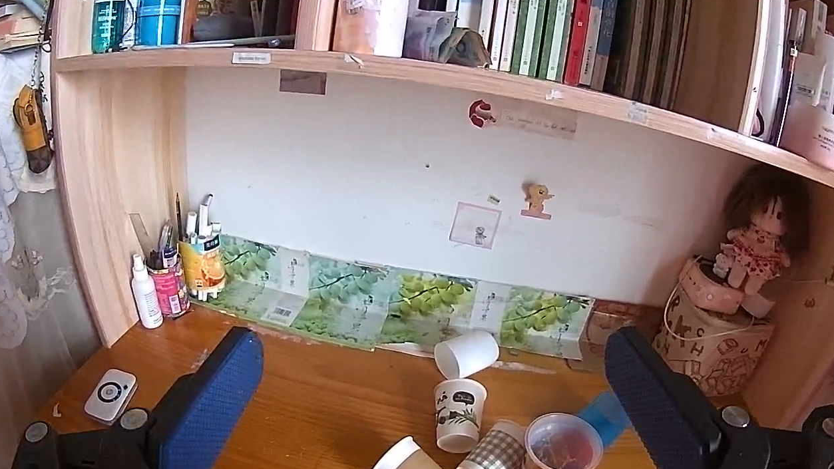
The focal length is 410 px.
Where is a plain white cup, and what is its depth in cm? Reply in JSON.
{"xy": [460, 357], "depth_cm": 58.7}
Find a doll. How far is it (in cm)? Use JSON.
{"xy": [767, 207], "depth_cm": 50.7}
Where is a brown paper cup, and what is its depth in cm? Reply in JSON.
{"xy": [404, 468], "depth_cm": 38.5}
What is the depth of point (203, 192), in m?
0.705
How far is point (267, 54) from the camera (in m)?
0.309
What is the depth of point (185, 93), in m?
0.637
